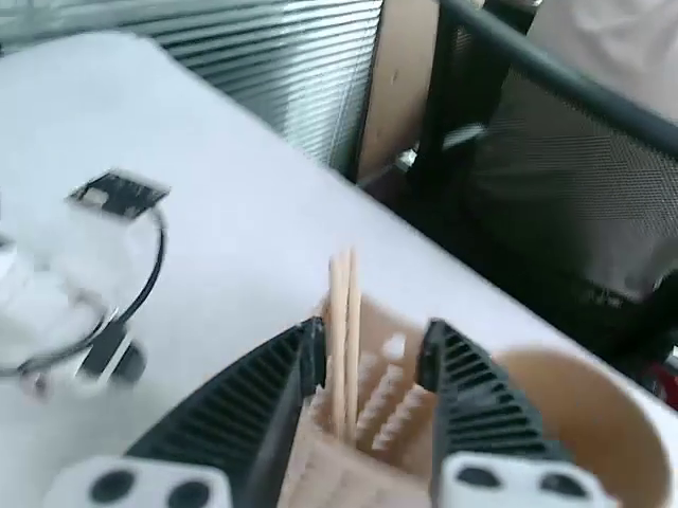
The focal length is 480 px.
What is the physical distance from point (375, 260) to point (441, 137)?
292 mm

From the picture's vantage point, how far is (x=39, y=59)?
58.4 cm

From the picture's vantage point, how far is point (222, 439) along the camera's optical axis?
0.09 meters

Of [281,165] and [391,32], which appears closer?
[281,165]

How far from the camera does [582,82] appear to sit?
49.0cm

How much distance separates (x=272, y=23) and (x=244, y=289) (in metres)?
0.61

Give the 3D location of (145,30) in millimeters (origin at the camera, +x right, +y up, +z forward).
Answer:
(-268, 308, 691)

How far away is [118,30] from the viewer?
26.44 inches

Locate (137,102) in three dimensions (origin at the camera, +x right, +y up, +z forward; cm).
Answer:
(-23.0, 16.8, 56.7)

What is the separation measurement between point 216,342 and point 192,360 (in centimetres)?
2.4

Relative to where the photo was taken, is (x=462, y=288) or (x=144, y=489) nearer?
(x=144, y=489)

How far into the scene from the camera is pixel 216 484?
73 millimetres

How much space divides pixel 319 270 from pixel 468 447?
1.240 feet

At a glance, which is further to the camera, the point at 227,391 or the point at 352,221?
the point at 352,221

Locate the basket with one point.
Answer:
[367, 445]

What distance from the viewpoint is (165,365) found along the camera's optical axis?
0.37m

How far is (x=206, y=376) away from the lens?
367mm

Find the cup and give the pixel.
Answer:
(572, 409)

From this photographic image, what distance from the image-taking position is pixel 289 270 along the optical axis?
1.485 feet
